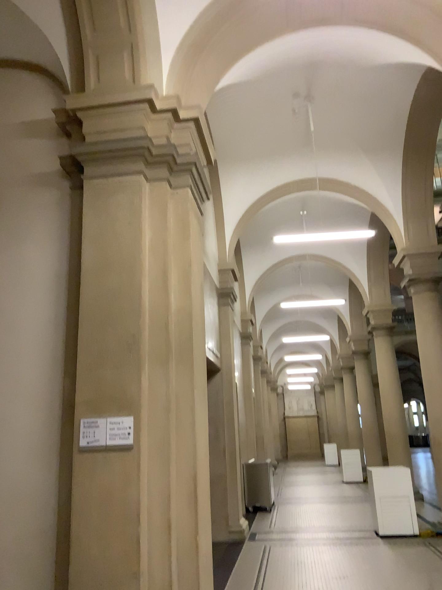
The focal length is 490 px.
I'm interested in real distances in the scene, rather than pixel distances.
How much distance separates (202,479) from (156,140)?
3036 millimetres

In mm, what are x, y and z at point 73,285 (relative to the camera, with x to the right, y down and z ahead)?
(-1354, -69, 4496)

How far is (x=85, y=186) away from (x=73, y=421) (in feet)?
6.76

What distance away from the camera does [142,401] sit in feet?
12.8

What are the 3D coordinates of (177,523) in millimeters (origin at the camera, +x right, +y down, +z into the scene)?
(-348, 1787, 3832)

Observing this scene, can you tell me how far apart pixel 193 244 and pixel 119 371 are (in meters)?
1.50

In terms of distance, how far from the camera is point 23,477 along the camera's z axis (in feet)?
13.4

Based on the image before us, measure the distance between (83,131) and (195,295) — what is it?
1861mm

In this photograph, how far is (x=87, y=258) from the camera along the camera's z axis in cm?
425

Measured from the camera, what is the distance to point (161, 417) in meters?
3.96

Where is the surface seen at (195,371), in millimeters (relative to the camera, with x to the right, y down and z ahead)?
(-234, 692, 4391)

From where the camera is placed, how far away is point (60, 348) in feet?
14.3

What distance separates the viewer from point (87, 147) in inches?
177

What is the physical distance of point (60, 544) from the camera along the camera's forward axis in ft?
12.2

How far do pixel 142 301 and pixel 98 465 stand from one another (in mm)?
1322

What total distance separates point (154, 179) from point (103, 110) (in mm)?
835

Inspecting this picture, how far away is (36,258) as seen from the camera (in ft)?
15.2

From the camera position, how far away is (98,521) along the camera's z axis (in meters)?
3.65
